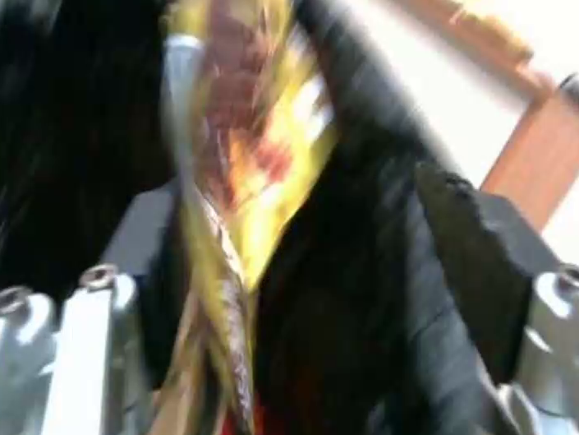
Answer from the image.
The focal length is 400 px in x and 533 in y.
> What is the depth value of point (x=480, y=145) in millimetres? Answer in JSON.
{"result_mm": 463}
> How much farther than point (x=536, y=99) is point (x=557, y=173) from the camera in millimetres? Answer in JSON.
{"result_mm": 171}
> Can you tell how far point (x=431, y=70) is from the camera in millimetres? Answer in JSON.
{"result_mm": 501}
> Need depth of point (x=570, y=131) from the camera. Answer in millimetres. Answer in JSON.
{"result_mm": 535}
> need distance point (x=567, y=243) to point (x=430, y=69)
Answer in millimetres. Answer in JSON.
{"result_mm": 390}
